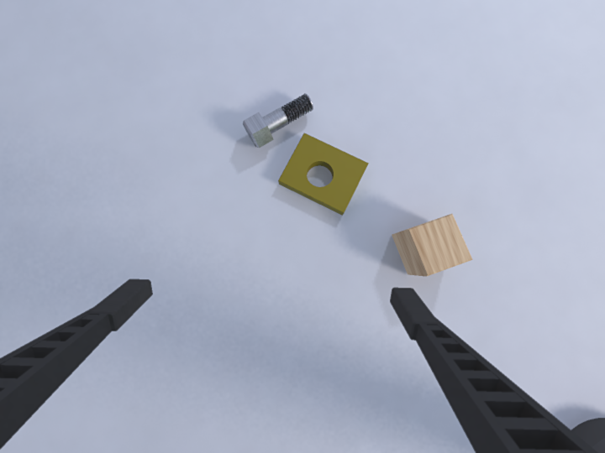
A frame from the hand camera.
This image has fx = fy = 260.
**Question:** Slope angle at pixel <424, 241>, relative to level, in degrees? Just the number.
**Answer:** 0

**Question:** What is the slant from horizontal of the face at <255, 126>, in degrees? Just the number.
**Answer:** 1

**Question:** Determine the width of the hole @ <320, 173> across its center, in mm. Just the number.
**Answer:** 23

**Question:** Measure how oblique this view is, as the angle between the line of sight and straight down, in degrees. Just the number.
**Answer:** 8

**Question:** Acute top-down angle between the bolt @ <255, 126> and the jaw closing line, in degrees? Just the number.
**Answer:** 33

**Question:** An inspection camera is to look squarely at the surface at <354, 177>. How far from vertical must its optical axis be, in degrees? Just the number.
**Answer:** 0

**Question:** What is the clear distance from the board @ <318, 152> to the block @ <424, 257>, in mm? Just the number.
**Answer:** 45

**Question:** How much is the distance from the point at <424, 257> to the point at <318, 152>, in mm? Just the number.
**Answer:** 120

